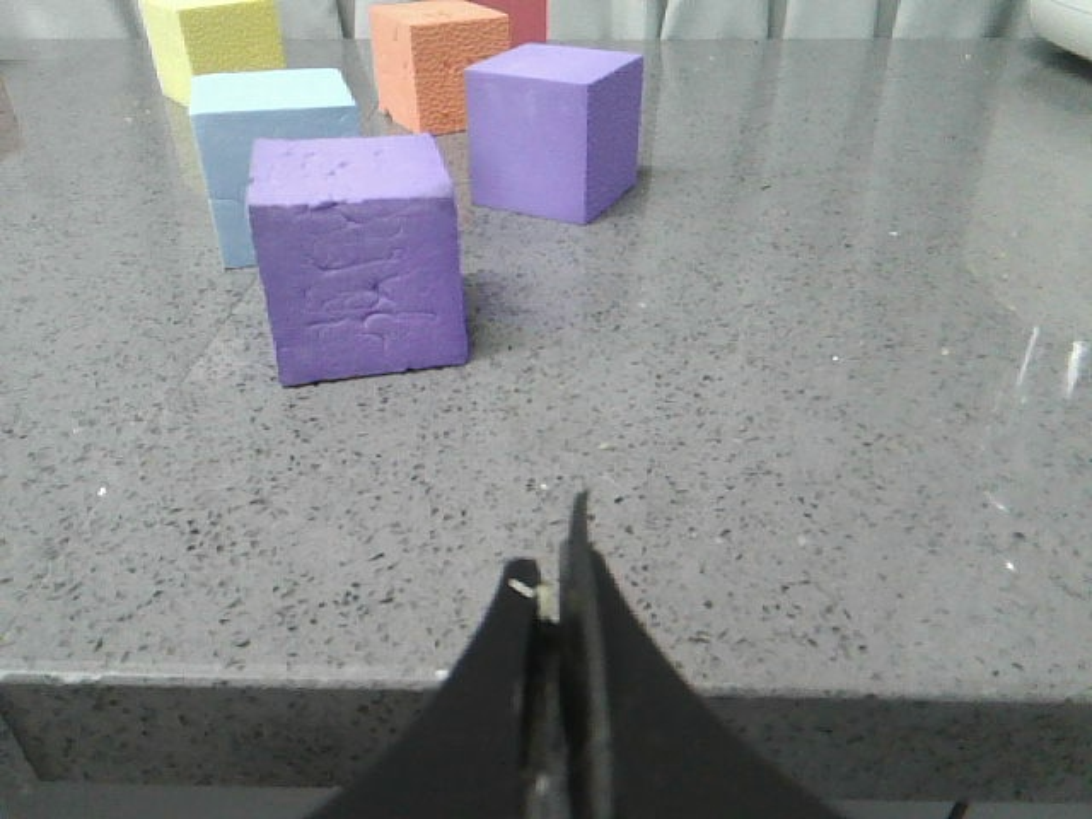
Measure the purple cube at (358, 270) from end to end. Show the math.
True span ≈ 8.0 cm
Endpoints: (343, 139), (371, 374)
Span in pixels = sqrt((371 - 343)^2 + (374 - 139)^2) = 237 px
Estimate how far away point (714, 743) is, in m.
0.071
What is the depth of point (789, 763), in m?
0.179
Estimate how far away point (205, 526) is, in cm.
21.1
